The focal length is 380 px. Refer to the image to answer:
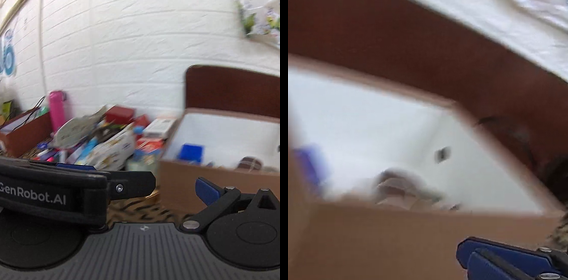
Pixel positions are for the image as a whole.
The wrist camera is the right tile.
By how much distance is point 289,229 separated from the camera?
0.243 metres

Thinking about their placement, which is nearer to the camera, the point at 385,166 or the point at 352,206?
the point at 352,206

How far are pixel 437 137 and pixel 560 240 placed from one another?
0.297m

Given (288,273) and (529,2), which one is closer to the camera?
(288,273)

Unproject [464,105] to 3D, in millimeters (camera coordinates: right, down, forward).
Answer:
(60, -57, 622)

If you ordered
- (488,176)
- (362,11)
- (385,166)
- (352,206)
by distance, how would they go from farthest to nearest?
(385,166)
(488,176)
(362,11)
(352,206)

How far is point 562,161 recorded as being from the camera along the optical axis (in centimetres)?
51.7

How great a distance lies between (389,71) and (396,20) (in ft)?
0.241

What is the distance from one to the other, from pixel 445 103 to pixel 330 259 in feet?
1.198

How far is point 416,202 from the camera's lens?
0.443 m

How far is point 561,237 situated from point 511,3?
420 mm

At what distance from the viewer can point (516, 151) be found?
1.670 feet

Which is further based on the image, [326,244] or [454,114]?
[454,114]

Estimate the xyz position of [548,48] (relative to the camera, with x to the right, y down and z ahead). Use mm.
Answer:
(239, -176, 697)

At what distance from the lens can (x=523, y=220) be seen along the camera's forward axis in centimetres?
36.6

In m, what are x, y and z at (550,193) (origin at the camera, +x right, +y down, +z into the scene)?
(0.180, 0.074, 0.523)

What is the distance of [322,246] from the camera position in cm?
25.8

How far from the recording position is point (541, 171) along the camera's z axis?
0.533 metres

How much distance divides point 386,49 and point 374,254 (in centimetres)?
30.2

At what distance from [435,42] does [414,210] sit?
32.4 cm

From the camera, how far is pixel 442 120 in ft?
1.972

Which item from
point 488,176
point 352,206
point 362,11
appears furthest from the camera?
point 488,176

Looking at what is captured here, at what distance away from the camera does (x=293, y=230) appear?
9.48 inches
